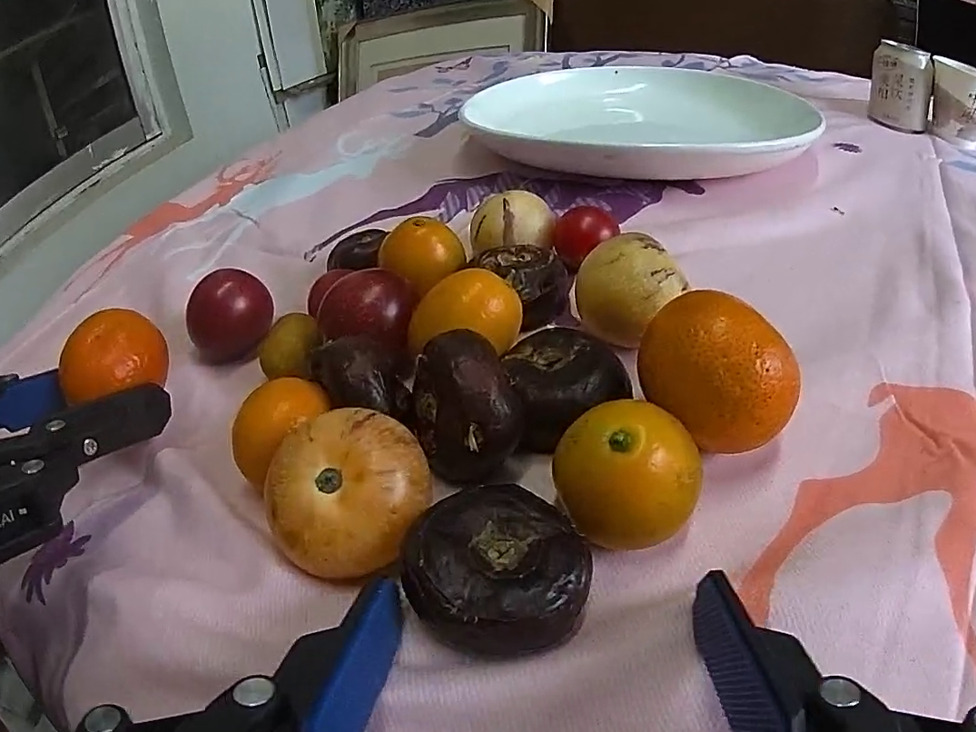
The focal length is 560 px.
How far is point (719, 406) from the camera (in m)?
0.136
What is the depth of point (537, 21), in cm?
106.8
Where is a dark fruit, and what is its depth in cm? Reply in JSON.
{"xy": [497, 566], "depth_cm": 11.4}
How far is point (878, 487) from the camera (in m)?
0.144
